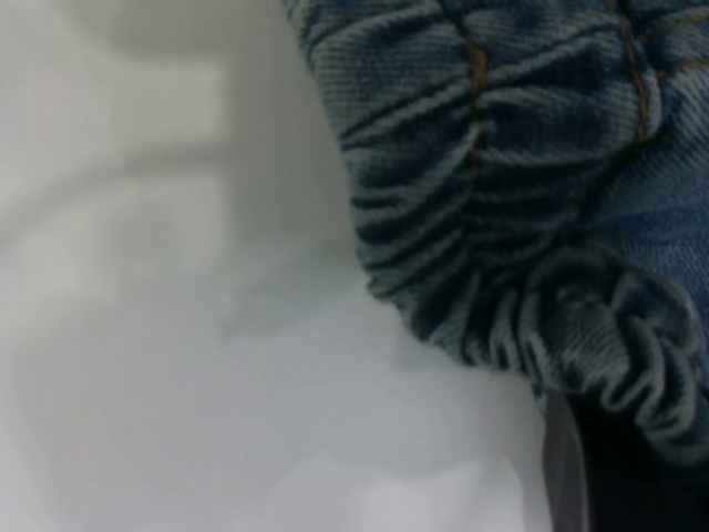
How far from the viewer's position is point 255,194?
0.441 ft

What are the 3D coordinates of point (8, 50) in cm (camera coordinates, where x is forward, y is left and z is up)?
(12.4, 6.4, 4.1)

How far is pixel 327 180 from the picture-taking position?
136 mm

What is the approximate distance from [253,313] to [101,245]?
0.106 feet

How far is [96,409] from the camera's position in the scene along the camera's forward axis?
0.141 meters

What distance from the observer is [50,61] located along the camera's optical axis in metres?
0.126

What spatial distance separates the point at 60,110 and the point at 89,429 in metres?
0.064

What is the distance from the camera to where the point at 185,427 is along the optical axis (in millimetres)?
144

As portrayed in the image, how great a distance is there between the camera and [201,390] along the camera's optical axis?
0.470 feet

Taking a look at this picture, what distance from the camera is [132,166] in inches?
5.17

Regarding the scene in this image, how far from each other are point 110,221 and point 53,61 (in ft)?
0.101

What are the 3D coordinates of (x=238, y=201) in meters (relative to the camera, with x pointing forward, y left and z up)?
(0.134, 0.024, 0.014)

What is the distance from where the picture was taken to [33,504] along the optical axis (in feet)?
0.464

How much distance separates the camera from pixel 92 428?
141 mm

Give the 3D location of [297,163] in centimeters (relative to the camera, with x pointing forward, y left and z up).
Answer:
(13.4, 1.3, 2.2)

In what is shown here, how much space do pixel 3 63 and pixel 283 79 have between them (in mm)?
50

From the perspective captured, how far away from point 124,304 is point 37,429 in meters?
0.031

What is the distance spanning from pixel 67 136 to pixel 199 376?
0.176 feet
